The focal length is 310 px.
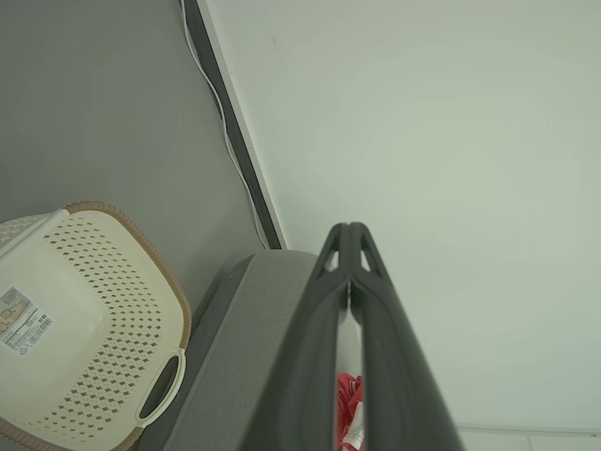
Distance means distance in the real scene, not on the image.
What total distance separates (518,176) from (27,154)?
955mm

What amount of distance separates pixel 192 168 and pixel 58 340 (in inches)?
16.38

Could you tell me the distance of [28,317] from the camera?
16.83 inches

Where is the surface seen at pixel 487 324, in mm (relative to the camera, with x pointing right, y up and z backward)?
(696, -373, -1069)

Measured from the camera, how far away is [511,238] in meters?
0.821

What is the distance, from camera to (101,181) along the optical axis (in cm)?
53.3

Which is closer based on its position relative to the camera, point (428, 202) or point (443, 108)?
point (443, 108)

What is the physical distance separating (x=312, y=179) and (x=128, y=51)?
507 mm

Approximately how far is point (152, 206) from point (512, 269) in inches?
39.36

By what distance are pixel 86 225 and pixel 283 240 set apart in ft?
2.238

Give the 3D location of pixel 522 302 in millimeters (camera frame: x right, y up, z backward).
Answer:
(753, -264, -954)

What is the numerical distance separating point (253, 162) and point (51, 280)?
55.2 centimetres

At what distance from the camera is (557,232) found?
30.12 inches

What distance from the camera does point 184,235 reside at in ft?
2.354

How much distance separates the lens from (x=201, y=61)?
75.7cm

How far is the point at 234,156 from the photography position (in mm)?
897

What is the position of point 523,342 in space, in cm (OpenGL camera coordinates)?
(85.5, -45.5, -107.7)

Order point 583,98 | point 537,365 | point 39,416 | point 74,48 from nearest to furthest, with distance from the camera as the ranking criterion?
point 39,416
point 74,48
point 583,98
point 537,365

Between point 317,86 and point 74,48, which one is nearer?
point 74,48

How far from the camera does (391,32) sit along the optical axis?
61.0cm

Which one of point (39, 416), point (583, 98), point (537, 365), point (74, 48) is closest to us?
point (39, 416)

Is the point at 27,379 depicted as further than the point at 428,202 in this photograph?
No

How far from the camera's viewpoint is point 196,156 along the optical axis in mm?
754
